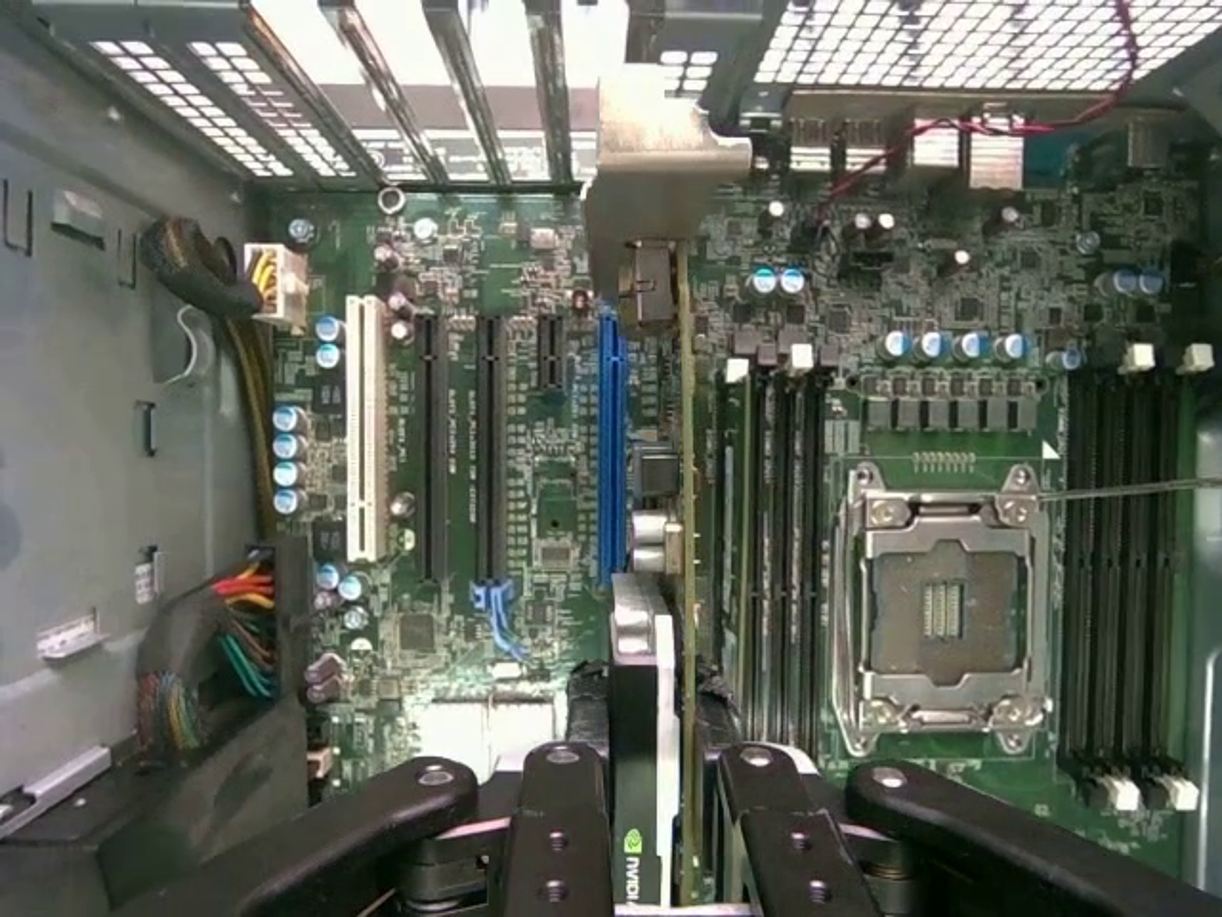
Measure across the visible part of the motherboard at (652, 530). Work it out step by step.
Real size: about 30.5 cm
Edges: (311, 538), (1187, 518)
Size in the image = sqrt((1187 - 311)^2 + (538 - 518)^2) = 876 px
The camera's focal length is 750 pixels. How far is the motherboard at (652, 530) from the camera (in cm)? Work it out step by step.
Distance from the camera = focal length * real size / size in the image = 750 * 30.5 / 876 = 26.1 cm
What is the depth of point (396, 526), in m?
0.256
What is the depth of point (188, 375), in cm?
21.4
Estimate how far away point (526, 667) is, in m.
0.259
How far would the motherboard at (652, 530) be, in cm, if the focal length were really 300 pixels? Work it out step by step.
Distance from the camera = focal length * real size / size in the image = 300 * 30.5 / 876 = 10.4 cm
